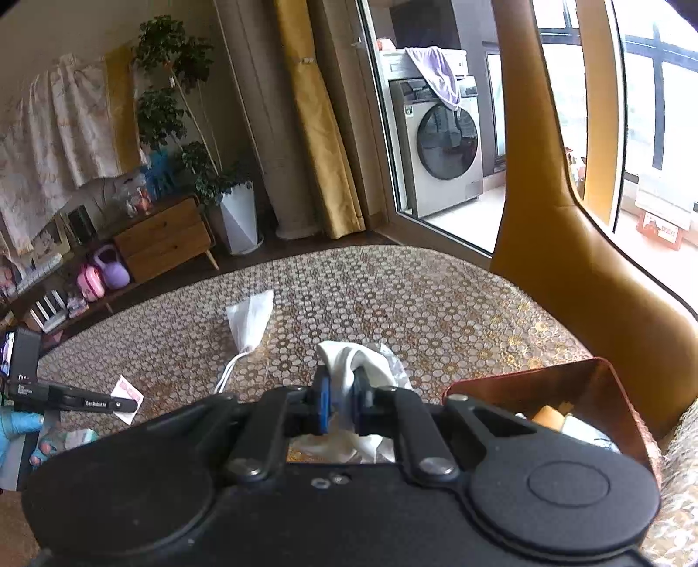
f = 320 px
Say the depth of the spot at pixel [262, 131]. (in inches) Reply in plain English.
From the lens, the spot at pixel [262, 131] is about 58.6 inches away.
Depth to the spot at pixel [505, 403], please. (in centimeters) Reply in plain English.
The range from the camera to the spot at pixel [505, 403] is 28.4 centimeters.
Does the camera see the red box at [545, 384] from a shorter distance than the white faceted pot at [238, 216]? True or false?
True
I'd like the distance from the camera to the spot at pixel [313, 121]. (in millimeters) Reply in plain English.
The z-distance from the camera to the spot at pixel [313, 121] is 1367 millimeters.
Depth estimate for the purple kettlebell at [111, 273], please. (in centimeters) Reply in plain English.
The distance from the camera to the purple kettlebell at [111, 273] is 145.5 centimeters.
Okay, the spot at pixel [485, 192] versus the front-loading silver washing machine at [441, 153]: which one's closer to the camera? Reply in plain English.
Depth-wise, of the spot at pixel [485, 192] and the front-loading silver washing machine at [441, 153], the nearer is the front-loading silver washing machine at [441, 153].
